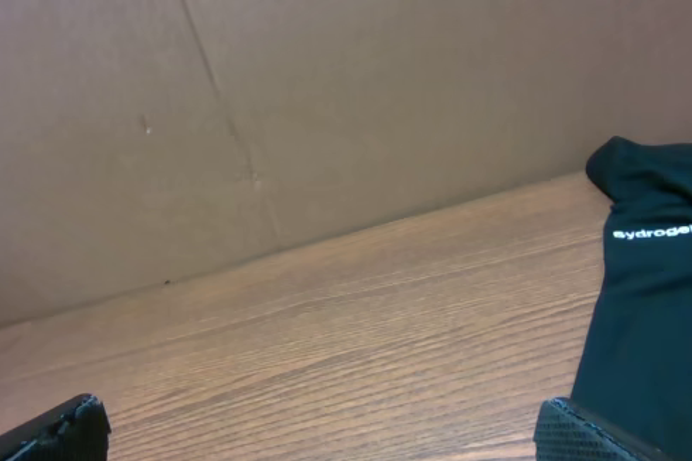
- fingertip distance (the black garment at pixel <678, 368>) (centimeters): 29.5
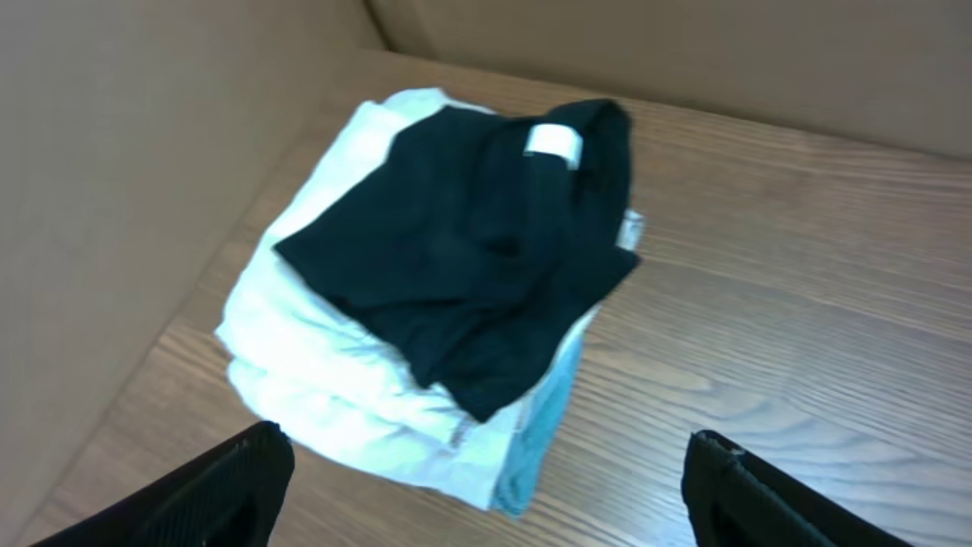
- fingertip distance (the small white tag at pixel <555, 139>) (centimeters): 24.7
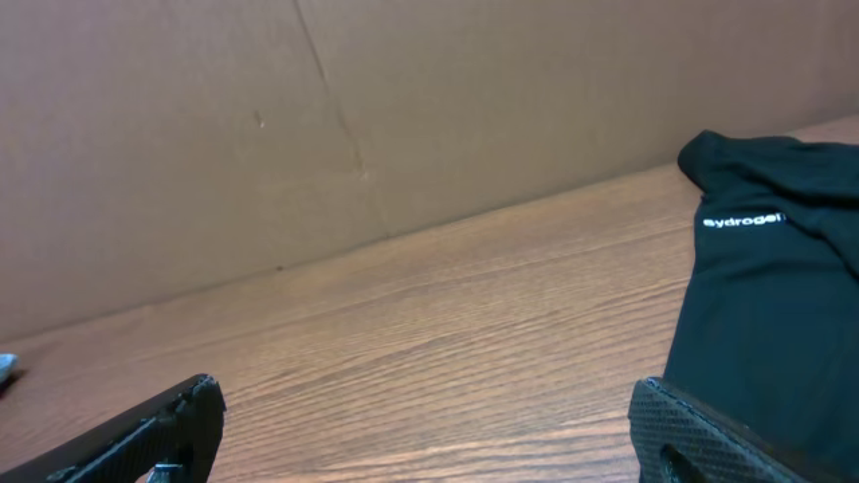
- fingertip distance (the black garment at pixel <765, 348>) (centimeters): 29.7
